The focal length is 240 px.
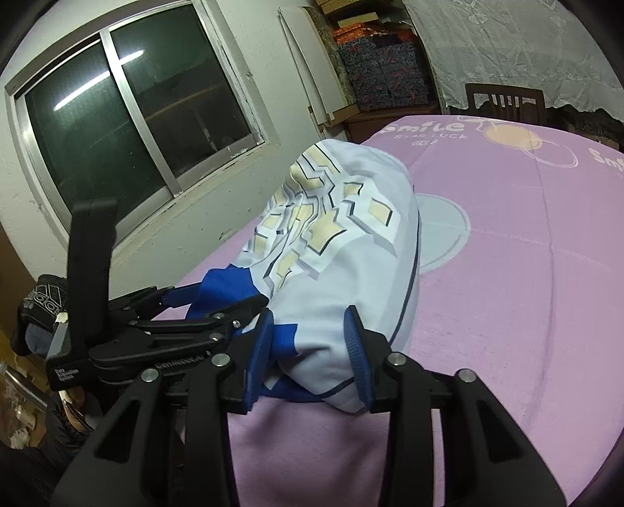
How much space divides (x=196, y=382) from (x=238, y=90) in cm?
135.5

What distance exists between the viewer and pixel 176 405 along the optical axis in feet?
0.201

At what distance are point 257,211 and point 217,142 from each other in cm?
42.7

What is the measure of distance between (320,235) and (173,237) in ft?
3.262

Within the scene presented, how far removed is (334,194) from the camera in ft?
0.642

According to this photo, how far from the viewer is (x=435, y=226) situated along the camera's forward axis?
0.235m

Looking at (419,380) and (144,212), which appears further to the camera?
(144,212)

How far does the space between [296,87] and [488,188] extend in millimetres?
1260

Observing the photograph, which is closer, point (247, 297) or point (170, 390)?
point (170, 390)

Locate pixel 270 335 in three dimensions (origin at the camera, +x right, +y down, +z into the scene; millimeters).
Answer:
(-19, 38, 111)

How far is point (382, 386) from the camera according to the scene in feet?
0.220

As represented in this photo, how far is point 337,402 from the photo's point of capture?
4.73 inches

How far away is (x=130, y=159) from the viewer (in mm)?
809

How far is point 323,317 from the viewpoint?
11.8cm

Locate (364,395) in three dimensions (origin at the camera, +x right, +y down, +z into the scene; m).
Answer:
(0.019, 0.047, 0.070)

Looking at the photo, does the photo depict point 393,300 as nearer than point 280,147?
Yes

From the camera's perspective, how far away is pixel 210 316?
0.140 meters
